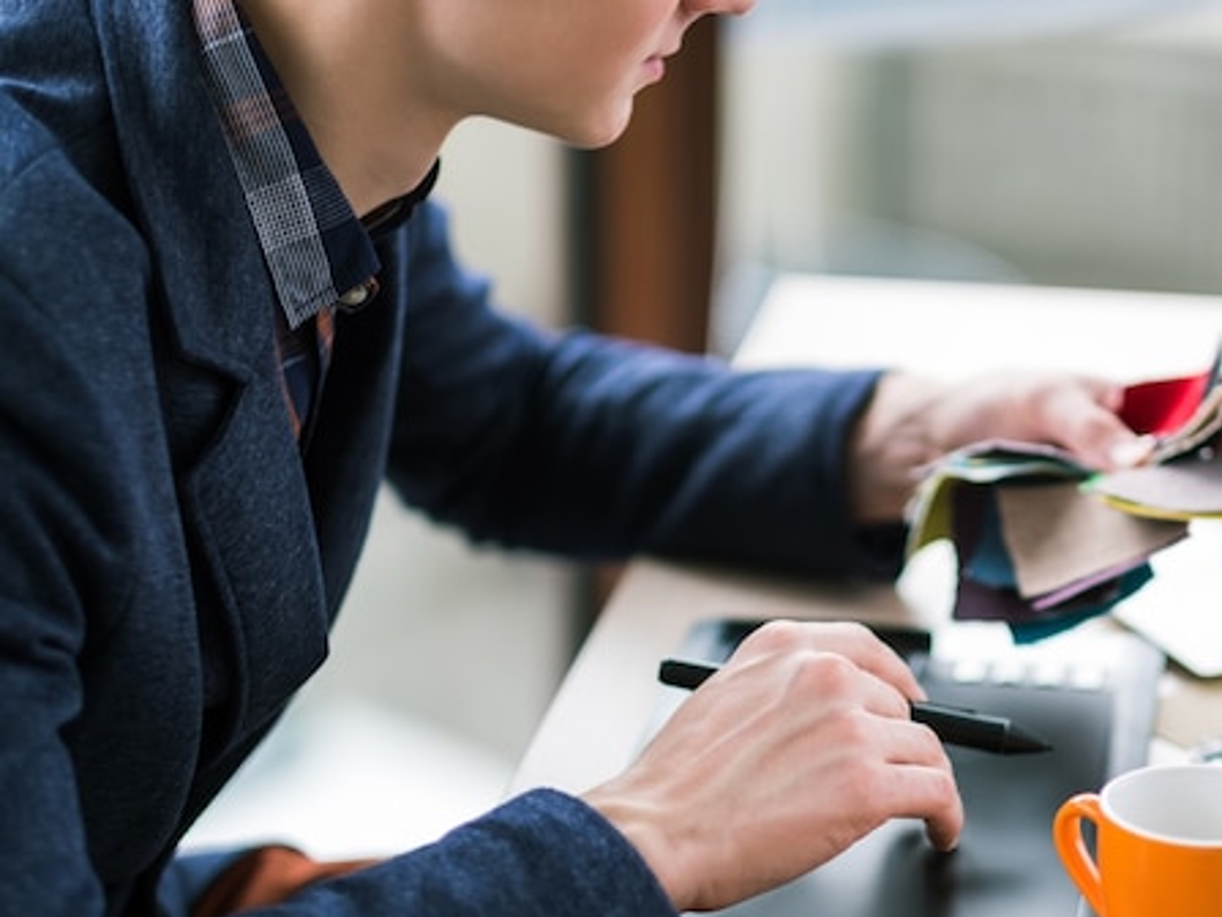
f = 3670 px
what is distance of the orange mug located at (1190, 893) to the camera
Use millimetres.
Around 1322 millimetres.
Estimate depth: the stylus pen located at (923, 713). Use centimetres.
Around 151.0 centimetres.
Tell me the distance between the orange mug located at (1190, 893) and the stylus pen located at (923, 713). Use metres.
Around 0.217 metres.
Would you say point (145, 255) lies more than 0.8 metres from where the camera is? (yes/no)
Yes.
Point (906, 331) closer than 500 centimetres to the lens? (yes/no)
Yes.
